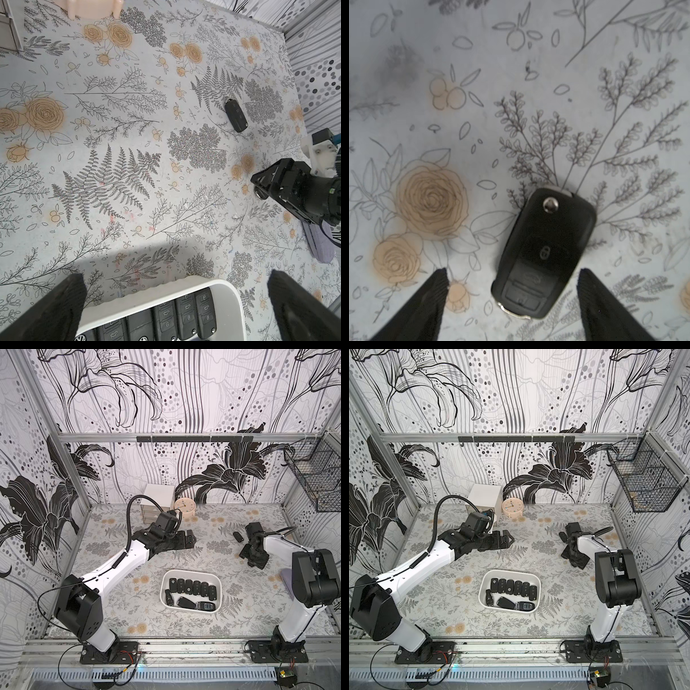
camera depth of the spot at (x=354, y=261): 10.6 centimetres
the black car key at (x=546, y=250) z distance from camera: 8.7 centimetres
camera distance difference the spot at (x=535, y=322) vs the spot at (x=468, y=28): 3.0 centimetres
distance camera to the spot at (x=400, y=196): 9.9 centimetres
